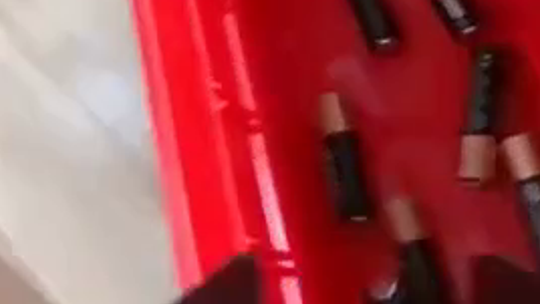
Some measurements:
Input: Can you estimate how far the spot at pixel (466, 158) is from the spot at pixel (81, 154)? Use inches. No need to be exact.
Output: about 7 in
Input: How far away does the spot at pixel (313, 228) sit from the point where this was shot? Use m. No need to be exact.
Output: about 0.22 m
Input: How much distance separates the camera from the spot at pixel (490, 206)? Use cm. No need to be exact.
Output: about 22 cm
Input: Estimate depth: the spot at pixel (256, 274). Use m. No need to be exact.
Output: about 0.10 m
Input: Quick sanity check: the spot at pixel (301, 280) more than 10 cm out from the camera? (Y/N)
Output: Y
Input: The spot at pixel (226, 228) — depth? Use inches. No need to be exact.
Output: about 6 in
